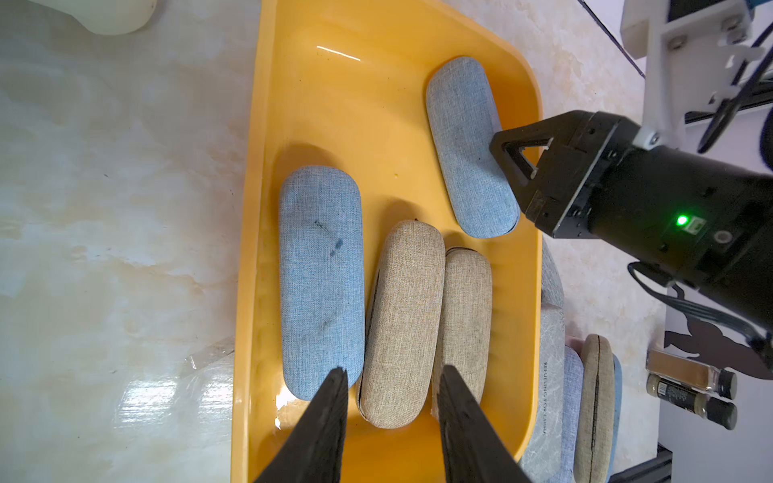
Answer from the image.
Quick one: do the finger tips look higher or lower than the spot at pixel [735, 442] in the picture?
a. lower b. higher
b
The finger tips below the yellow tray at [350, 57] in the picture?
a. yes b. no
a
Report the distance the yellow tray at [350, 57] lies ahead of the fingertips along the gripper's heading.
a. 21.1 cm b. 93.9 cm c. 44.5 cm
a
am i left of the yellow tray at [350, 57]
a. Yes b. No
b
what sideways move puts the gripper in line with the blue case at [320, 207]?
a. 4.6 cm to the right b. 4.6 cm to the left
b
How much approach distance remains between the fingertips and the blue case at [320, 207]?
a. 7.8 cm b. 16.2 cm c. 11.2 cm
c
